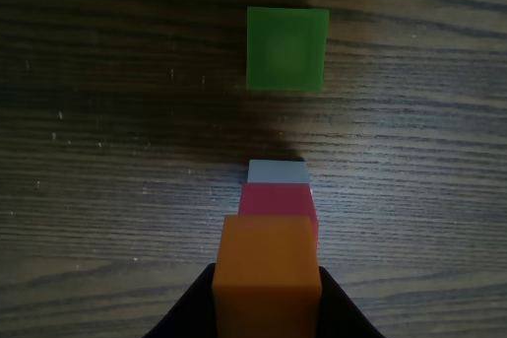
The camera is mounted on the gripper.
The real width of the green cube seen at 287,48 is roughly 2.6 cm.
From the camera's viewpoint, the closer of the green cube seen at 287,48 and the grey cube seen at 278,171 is the green cube.
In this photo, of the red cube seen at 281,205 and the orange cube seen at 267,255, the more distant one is the red cube.
